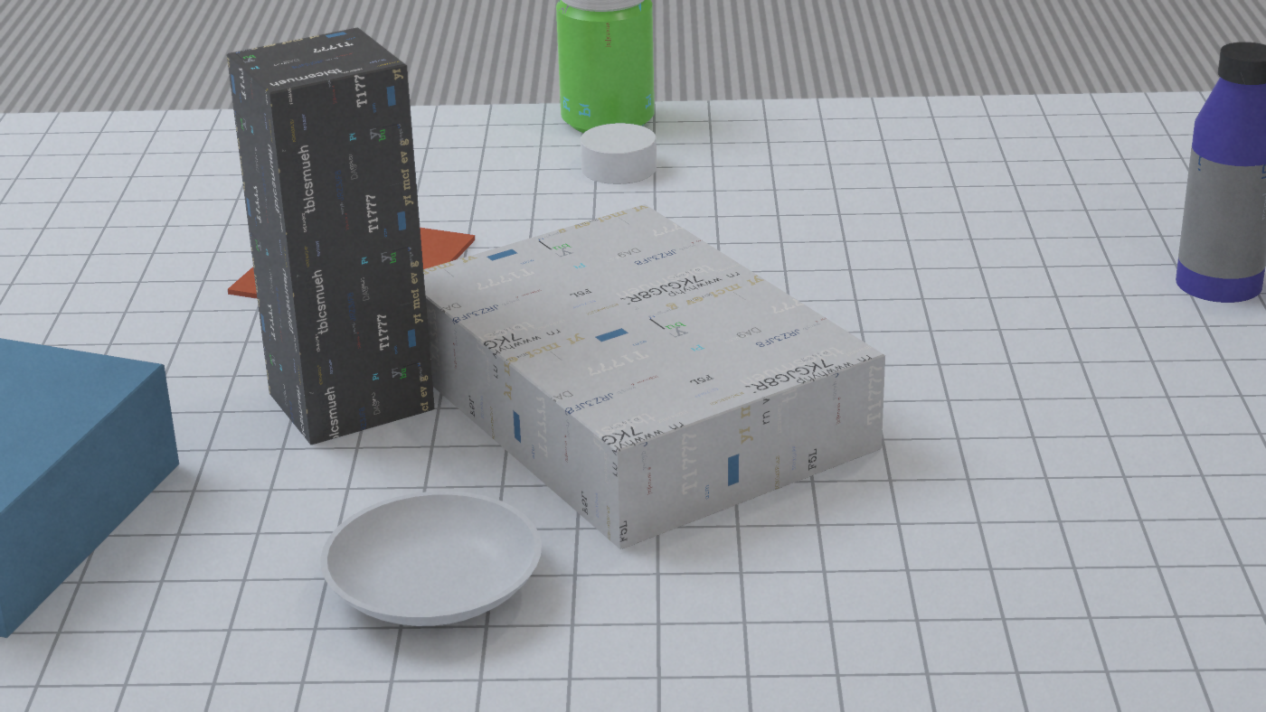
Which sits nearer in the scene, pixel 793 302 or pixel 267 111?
pixel 267 111

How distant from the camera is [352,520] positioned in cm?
93.7

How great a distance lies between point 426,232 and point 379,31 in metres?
2.907

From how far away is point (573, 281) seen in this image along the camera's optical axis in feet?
3.498

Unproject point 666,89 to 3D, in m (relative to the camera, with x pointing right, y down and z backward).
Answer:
(0.060, -0.487, -3.761)

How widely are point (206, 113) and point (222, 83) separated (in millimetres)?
2486

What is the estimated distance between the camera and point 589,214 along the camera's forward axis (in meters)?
1.264

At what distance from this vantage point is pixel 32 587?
2.987 feet

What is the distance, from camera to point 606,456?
36.67 inches

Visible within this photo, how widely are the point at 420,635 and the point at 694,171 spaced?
50.4 cm

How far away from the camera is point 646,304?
1.043 m

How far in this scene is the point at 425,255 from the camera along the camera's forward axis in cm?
121.2

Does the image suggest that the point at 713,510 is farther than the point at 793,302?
No

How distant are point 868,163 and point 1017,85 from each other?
2.511 metres

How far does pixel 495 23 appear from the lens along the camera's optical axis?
13.420ft

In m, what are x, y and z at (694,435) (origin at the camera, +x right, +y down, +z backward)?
(0.028, 0.037, -0.943)
